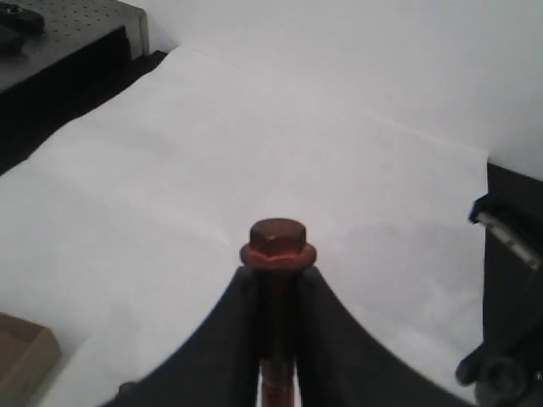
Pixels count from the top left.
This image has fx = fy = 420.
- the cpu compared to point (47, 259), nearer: Not found.
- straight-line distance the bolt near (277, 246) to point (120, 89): 0.646 m.
